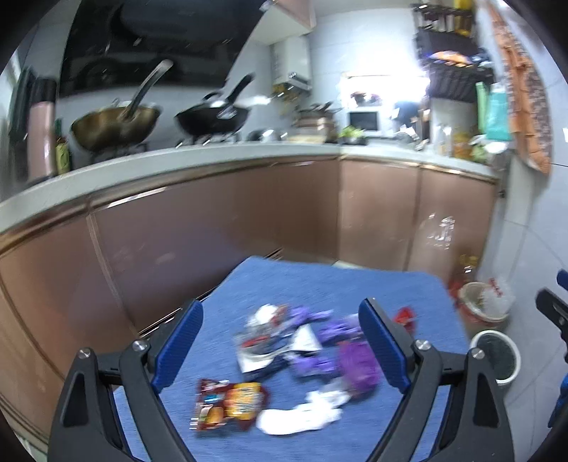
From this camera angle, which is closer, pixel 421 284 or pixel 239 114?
pixel 421 284

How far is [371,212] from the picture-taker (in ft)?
3.754

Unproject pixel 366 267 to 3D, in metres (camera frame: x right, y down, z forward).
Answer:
(0.533, 0.173, 1.277)

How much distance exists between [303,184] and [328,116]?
86.6cm

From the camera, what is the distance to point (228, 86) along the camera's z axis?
3.467ft

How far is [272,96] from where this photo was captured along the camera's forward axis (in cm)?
136.5

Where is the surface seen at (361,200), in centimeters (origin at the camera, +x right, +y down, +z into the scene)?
(45.1, -21.9, 115.5)

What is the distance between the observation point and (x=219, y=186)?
536mm

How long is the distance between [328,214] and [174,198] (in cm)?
84.0

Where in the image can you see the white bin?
(497,355)

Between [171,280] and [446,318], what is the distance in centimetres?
63.7

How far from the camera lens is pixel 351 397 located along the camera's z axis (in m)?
0.244

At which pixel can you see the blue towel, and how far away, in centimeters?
(330, 284), 51.9 centimeters

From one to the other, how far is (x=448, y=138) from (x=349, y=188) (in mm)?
910

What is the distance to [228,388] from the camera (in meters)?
0.242

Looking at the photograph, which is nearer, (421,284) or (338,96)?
(421,284)

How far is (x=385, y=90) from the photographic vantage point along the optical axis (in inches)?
51.51

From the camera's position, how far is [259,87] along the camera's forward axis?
1.250m

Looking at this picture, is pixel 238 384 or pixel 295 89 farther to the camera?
pixel 295 89
